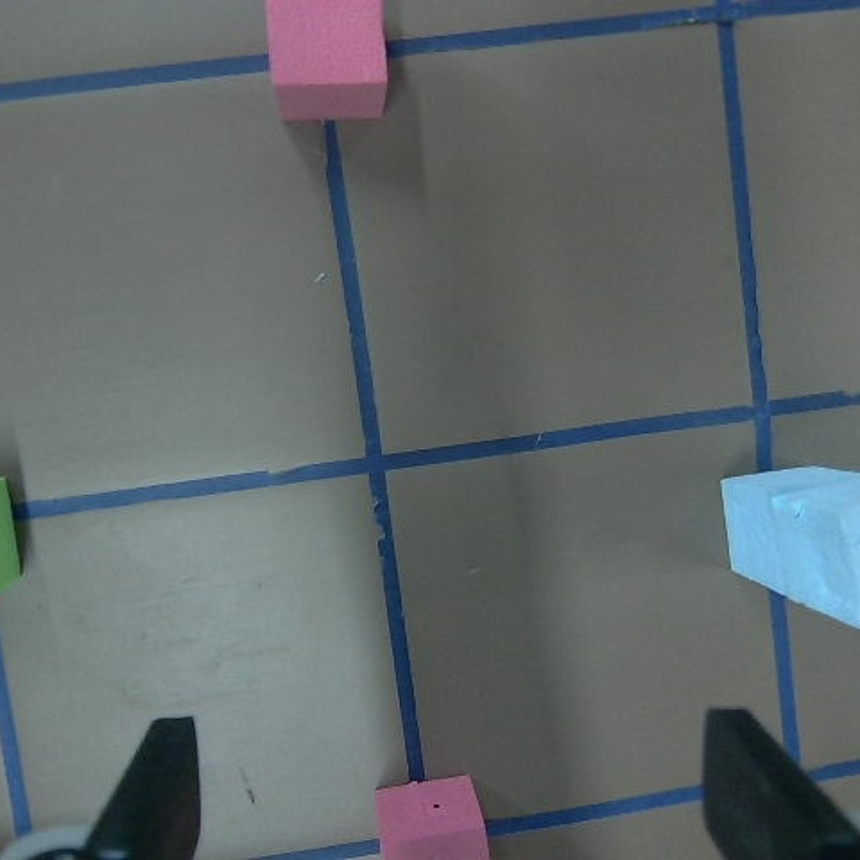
Operator: depth from camera for the blue block at pixel (851, 545)
Robot: 0.41m
Operator: What's the sideways correction so the jaws line up with the blue block at pixel (851, 545)?
Robot: right: 0.22m
